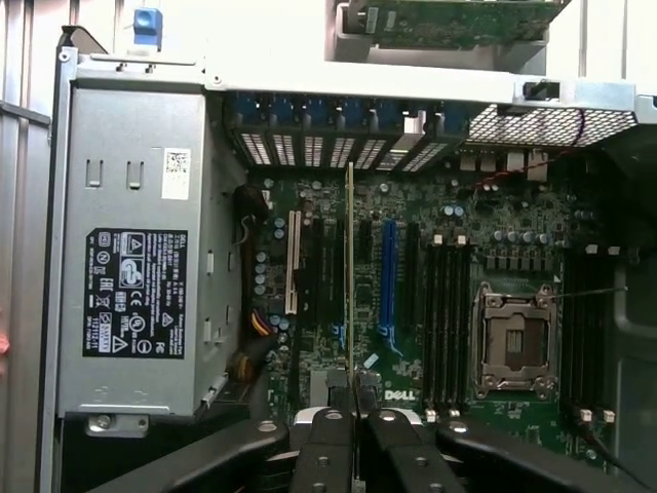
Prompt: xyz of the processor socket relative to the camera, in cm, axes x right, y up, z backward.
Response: [16.4, -6.7, -35.3]

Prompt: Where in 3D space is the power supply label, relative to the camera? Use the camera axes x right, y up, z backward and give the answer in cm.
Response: [-9.5, -1.9, -20.0]

